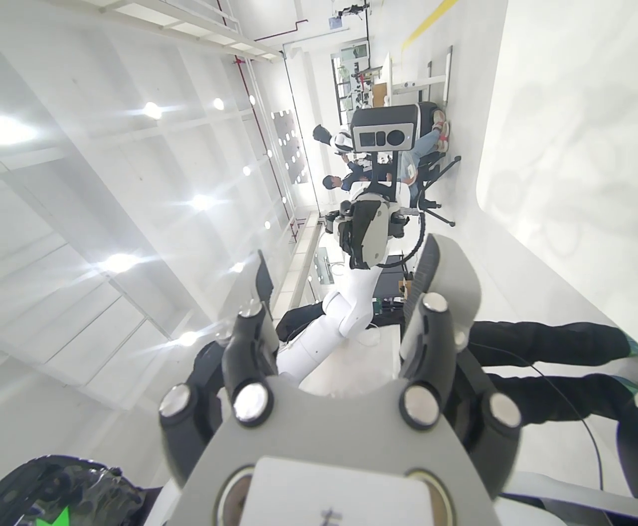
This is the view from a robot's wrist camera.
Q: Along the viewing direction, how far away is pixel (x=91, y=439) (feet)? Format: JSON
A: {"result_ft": 8}
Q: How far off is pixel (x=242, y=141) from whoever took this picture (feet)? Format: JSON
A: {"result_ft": 17}
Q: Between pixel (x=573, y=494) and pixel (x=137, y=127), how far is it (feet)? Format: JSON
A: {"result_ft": 16}
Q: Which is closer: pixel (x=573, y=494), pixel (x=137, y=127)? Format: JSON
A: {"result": "pixel (x=573, y=494)"}
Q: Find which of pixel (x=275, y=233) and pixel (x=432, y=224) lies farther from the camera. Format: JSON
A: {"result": "pixel (x=275, y=233)"}
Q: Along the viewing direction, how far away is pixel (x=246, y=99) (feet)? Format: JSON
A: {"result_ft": 18}
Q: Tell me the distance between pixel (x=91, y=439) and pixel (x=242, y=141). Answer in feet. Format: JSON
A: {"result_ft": 18}
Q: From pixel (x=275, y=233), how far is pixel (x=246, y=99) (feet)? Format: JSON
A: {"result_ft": 11}
